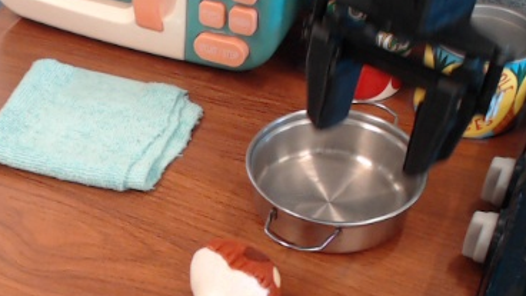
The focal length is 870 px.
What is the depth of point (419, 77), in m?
0.396
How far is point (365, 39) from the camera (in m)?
0.416
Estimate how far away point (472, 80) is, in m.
0.377
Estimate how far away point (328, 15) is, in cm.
41.8
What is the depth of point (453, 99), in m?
0.377
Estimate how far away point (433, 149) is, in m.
0.396
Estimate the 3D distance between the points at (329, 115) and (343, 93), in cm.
1.3
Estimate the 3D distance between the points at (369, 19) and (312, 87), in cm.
4.9
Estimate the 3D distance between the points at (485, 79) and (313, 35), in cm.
9.1
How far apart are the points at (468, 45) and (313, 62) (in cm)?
7.6
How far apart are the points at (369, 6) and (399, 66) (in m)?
0.031
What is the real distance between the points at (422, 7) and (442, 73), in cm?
3.5
